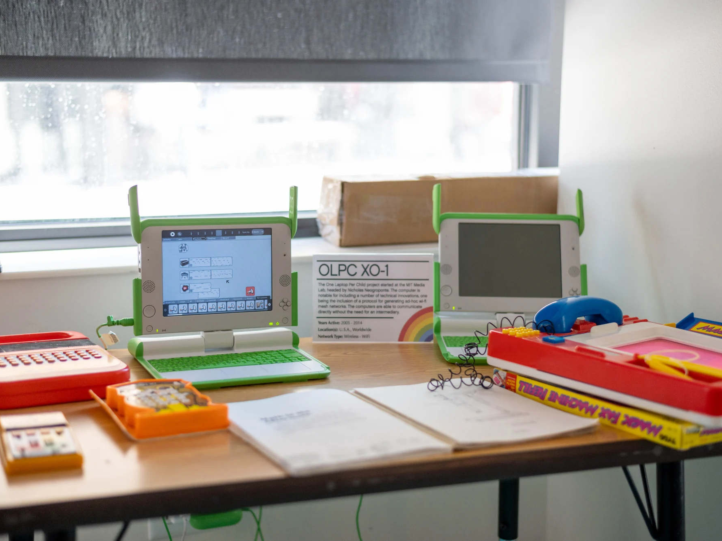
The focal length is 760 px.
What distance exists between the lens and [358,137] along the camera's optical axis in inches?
82.4

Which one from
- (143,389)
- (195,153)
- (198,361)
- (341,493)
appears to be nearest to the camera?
(341,493)

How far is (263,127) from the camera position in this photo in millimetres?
1995

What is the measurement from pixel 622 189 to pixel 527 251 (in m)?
0.31

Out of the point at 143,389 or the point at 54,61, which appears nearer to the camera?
the point at 143,389

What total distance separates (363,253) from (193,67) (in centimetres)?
62

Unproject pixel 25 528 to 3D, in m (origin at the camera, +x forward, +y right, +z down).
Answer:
(0.78, -0.34, 0.26)

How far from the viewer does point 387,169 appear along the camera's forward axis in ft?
7.02

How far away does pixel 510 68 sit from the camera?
209 cm

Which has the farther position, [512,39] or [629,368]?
[512,39]

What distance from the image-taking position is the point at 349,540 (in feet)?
6.24

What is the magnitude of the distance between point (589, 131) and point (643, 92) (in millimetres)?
212

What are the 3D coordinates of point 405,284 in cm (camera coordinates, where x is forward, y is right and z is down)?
(155, 9, 3)

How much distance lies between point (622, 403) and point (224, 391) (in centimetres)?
60

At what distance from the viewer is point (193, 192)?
6.46ft

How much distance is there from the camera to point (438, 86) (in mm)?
2141

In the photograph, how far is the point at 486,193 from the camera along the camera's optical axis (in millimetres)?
1880

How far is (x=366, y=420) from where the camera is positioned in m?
1.04

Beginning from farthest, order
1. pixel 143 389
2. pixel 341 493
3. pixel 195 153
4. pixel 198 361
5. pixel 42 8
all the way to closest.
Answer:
1. pixel 195 153
2. pixel 42 8
3. pixel 198 361
4. pixel 143 389
5. pixel 341 493

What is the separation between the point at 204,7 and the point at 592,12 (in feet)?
2.96

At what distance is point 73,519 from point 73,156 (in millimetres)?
1249

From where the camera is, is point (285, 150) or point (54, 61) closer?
point (54, 61)

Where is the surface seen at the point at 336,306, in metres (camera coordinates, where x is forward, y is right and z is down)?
(1.54, -0.05, 0.07)
